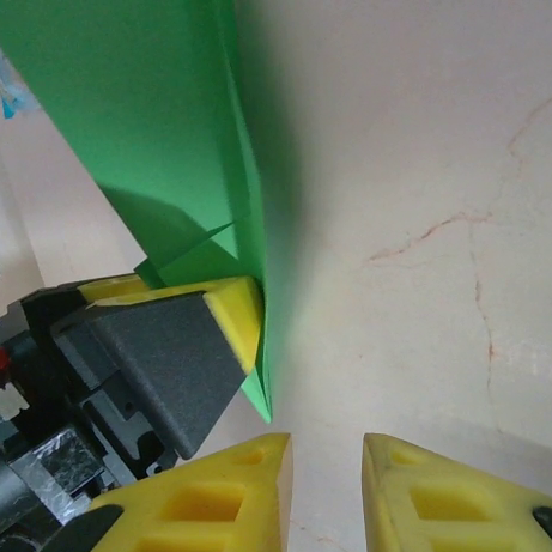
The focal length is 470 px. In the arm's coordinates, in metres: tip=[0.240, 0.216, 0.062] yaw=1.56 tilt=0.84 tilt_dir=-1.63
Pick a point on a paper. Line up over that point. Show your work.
Paper: at (129, 77)
Going straight down, the gripper lands at: (474, 358)
Error right in the picture: about -0.101 m
Error up in the picture: about 0.069 m
Picture right, in the arm's axes = (cos(yaw), sin(yaw)) = (cos(1.56), sin(1.56)) = (0.011, 1.000)
Picture up, in the arm's axes = (-sin(yaw), cos(yaw)) = (-1.000, 0.011)
Move = error right * picture right + error up * picture up = -0.101 * (0.011, 1.000) + 0.069 * (-1.000, 0.011) = (-0.070, -0.100) m
Goal = tip + move = (0.240, 0.216) + (-0.070, -0.100) = (0.170, 0.116) m
Distance to move = sqrt((-0.070)^2 + (-0.100)^2) = 0.122 m
Lined up before moving (within 0.02 m)? 0.122 >= 0.02, so no
